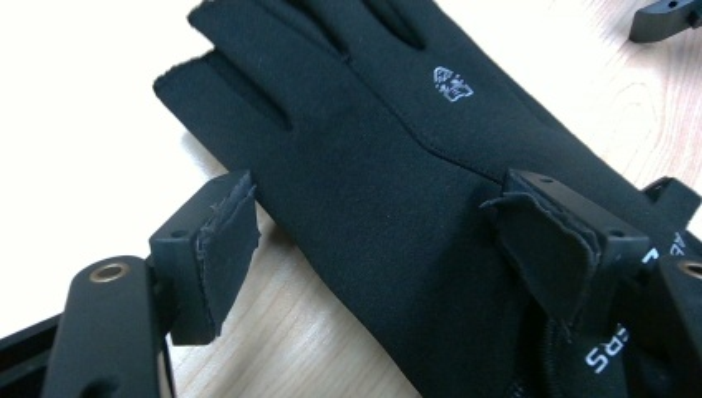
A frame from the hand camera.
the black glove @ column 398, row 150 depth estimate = 106 mm
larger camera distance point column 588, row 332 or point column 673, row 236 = point column 673, row 236
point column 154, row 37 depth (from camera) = 132 mm
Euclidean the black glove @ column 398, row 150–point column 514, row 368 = 64 mm
